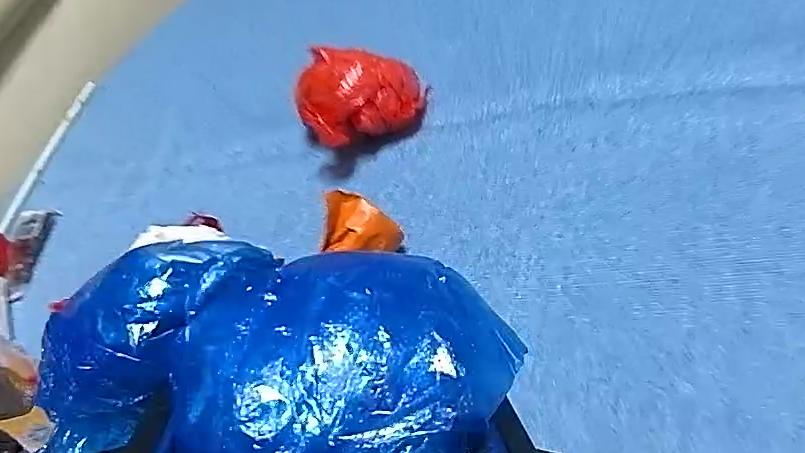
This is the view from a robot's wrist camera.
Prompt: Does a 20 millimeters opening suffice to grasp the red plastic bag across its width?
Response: nope

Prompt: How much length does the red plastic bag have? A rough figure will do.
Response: 71 millimeters

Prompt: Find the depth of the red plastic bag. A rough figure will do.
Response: 310 millimeters

